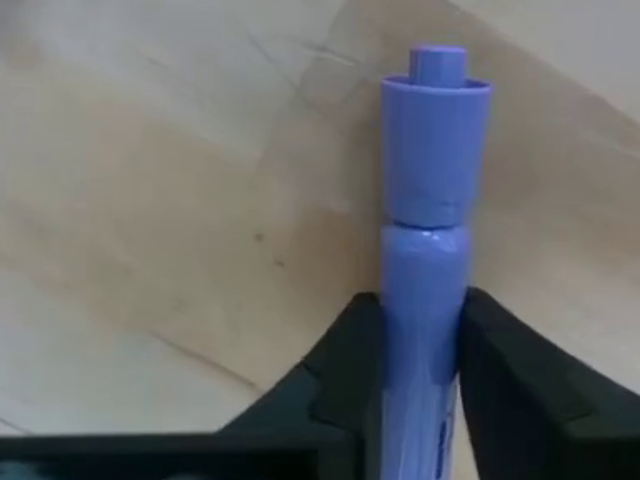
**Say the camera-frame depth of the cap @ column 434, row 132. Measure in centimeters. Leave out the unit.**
8.5

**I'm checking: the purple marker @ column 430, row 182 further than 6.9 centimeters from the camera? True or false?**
true

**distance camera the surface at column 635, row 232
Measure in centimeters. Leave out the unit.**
10.1

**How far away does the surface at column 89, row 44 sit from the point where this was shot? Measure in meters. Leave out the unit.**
0.103

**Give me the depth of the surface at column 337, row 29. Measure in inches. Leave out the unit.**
3.8

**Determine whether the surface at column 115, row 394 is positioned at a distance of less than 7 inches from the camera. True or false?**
true

